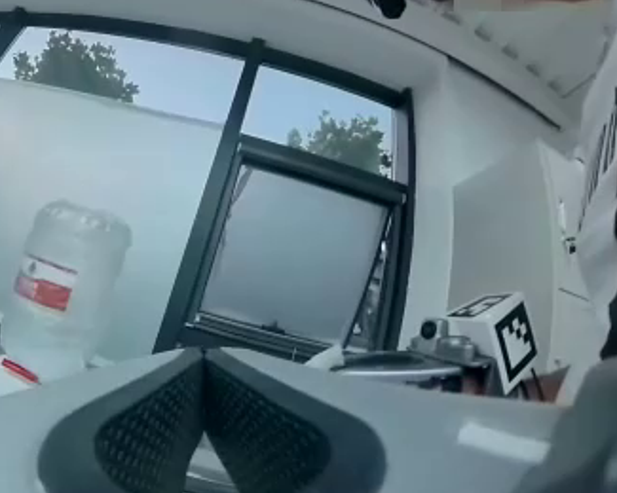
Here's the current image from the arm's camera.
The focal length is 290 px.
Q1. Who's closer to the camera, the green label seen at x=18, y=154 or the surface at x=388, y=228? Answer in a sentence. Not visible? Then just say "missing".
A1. missing

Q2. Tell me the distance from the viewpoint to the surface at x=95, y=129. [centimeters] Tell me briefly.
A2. Looks like 104.0cm.

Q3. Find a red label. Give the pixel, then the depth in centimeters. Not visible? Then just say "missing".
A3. x=63, y=283, 47.6cm

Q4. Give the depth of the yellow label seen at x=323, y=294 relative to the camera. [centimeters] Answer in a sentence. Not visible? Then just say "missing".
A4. missing

